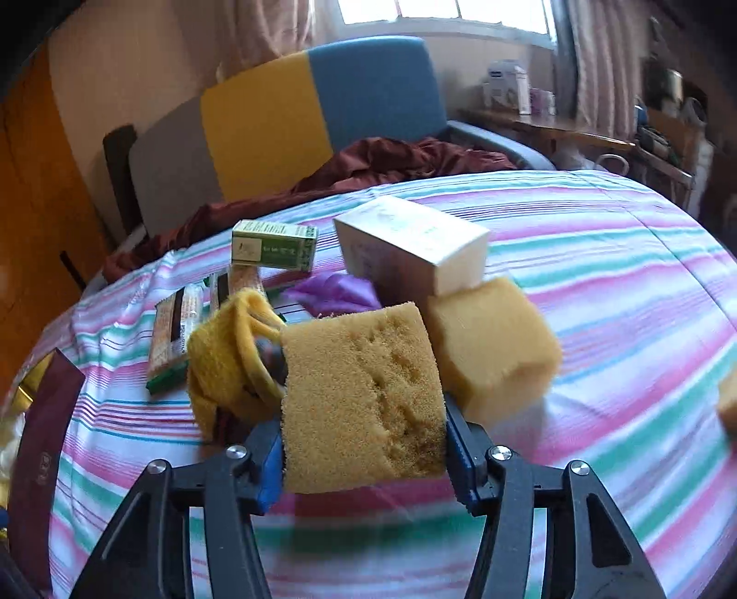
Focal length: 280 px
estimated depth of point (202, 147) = 67 cm
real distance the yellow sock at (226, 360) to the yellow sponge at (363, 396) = 6 cm
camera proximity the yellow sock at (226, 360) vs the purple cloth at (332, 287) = the yellow sock
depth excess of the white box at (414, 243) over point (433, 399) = 5 cm
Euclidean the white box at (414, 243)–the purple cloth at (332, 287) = 5 cm
